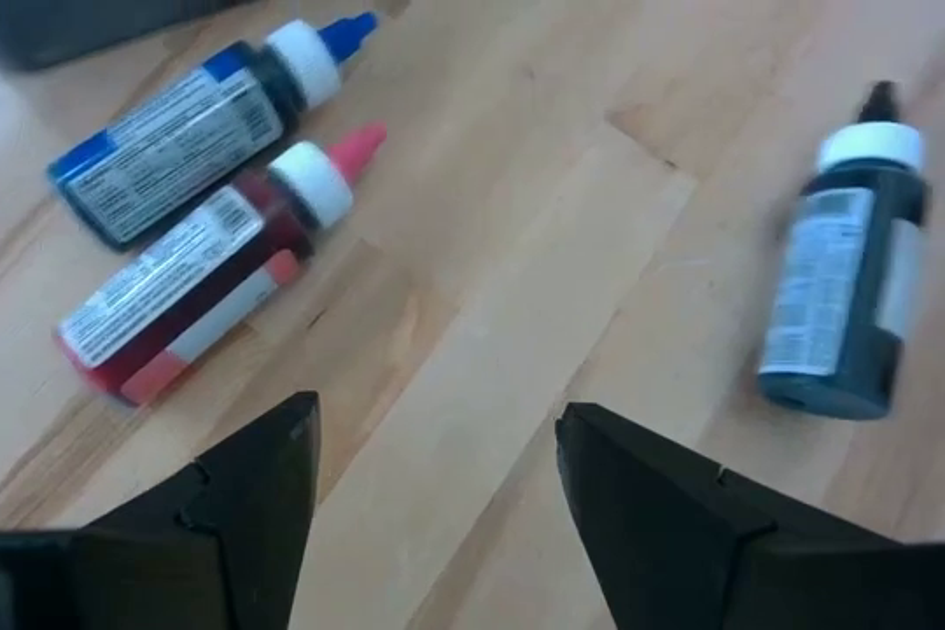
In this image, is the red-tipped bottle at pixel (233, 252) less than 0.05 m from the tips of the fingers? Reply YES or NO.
NO
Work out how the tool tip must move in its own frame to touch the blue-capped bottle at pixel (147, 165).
0.084 m to the left, then 0.041 m up, then 0.080 m forward
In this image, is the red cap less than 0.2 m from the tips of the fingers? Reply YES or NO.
YES
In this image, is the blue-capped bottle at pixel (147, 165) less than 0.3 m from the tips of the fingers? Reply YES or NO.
YES
